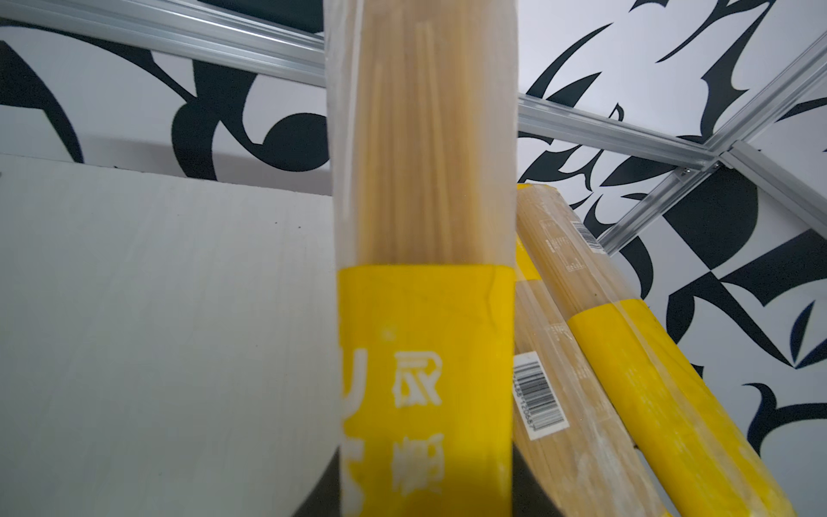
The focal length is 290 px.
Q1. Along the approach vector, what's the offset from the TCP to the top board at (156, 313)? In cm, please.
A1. Still 6.1 cm.

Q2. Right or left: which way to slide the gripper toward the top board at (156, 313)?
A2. I'd say left.

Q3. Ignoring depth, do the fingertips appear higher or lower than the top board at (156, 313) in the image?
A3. In the image, the fingertips appear lower than the top board at (156, 313).

